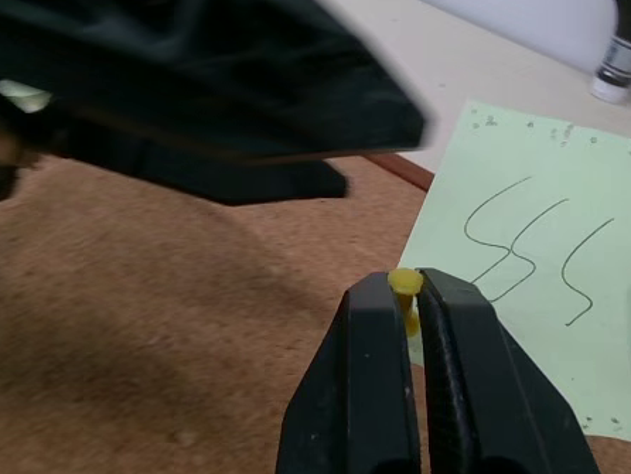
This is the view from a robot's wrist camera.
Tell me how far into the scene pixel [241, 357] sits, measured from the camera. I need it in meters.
0.176 m

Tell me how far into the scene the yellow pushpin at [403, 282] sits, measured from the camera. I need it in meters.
0.091 m

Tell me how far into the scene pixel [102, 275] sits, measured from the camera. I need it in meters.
0.193 m

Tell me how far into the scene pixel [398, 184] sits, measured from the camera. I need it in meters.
0.282 m

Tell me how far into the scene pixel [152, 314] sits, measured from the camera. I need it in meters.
0.183 m

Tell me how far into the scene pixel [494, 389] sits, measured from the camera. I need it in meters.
0.065 m

